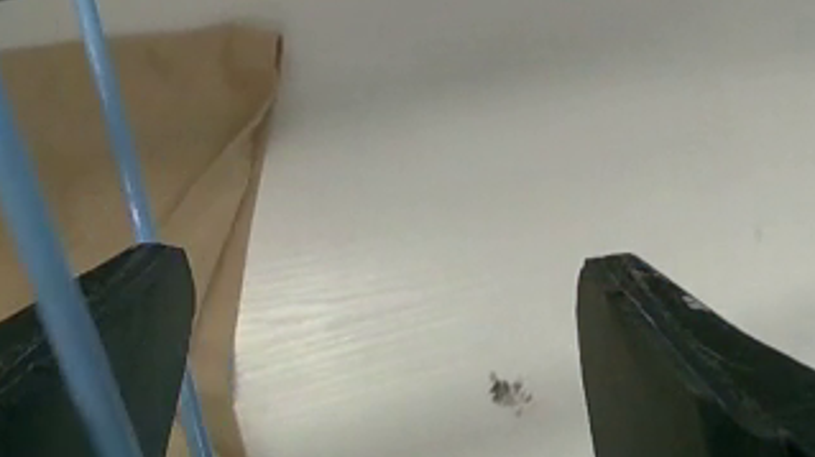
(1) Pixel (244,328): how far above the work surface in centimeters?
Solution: Its height is 0.0 cm.
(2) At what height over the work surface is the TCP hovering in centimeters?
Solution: The drop is 32.4 cm.
